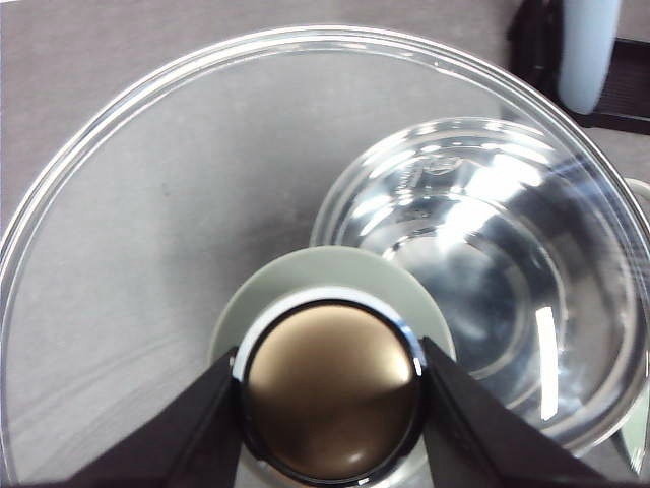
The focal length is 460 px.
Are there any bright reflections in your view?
Yes, there are bright white glints on the shiny metal on the right side of the picture.
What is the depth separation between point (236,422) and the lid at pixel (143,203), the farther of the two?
About 366mm
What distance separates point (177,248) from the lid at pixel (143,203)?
About 62mm
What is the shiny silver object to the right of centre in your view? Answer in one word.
Bowl
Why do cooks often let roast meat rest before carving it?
Resting helps the meat keep more of its juices when it is cut.
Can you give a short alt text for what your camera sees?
A clear lid with a round brown knob is seen from above, with a shiny metal bowl visible through it.
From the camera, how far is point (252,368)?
About 104mm
